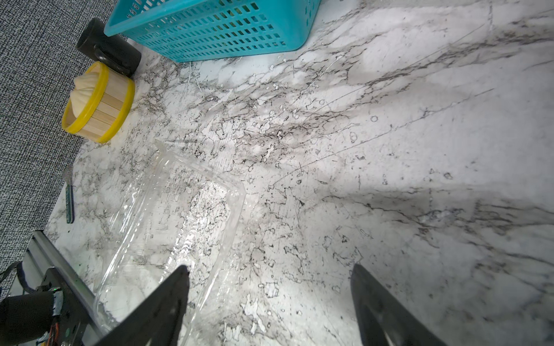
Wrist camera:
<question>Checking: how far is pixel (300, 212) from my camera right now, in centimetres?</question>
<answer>18.1 cm</answer>
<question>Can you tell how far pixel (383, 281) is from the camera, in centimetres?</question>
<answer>13.6 cm</answer>
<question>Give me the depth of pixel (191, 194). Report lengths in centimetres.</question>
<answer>26.1 cm</answer>
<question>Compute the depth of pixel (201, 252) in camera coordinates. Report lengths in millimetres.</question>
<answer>223 mm</answer>
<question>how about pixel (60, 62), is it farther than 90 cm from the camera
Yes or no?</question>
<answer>no</answer>
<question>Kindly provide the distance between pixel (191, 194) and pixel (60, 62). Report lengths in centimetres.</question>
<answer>61.6 cm</answer>
